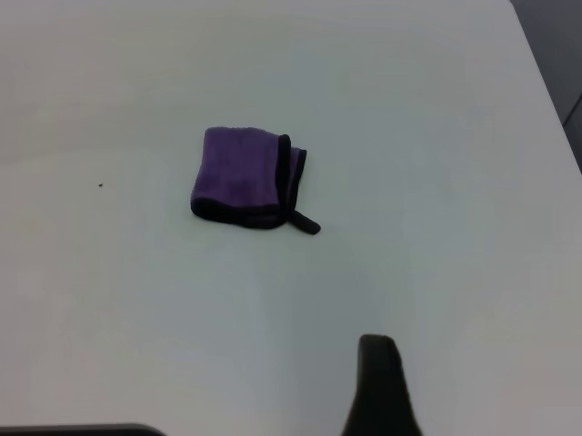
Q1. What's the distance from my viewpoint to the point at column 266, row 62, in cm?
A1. About 70.3 centimeters from the camera.

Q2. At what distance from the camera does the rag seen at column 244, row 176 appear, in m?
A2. Around 0.571 meters.

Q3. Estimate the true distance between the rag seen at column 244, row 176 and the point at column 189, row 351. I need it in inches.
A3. My estimate is 7.3 inches.

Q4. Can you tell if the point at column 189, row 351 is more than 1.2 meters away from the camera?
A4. no

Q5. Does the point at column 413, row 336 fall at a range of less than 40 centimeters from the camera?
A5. no

